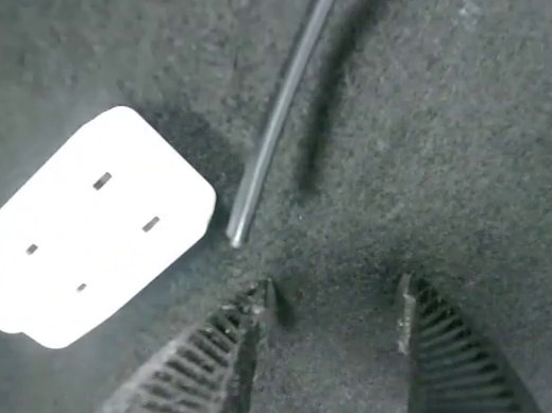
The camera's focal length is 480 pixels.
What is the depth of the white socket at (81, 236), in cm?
11.0
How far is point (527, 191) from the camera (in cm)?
11.8
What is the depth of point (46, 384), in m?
0.138
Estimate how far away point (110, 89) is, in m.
0.114
